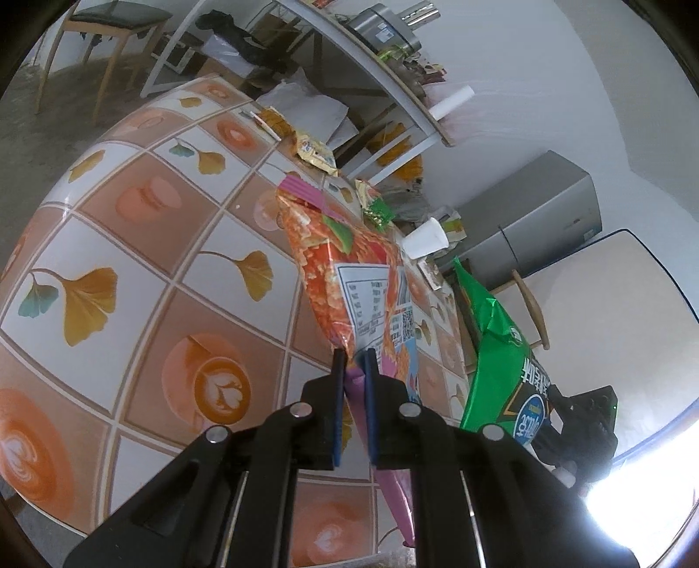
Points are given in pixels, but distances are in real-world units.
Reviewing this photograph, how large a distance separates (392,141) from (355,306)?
1379 millimetres

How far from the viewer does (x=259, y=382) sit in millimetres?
166

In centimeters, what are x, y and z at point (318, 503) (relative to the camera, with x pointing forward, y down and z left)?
(14.3, 14.4, 2.1)

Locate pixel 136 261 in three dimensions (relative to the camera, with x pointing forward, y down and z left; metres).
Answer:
(0.129, -0.020, 0.134)

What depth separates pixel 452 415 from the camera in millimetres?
361

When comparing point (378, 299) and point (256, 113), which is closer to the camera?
point (378, 299)

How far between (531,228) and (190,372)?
2022 millimetres

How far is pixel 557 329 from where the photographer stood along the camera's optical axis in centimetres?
126.7

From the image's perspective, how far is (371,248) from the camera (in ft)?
0.470

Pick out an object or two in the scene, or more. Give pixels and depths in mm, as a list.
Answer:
- patterned table (145, 280): 131 mm
- orange snack bag (349, 280): 123 mm
- yellow wrapper (314, 150): 397 mm

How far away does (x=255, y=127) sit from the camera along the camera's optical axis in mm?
332

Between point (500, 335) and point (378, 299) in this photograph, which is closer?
point (378, 299)

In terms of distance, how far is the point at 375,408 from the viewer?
8.4cm

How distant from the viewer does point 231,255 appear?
19.9 cm

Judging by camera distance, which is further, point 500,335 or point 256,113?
point 256,113

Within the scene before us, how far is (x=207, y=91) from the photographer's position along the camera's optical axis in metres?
0.278

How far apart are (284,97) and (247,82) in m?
0.209

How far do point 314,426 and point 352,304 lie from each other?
0.059m
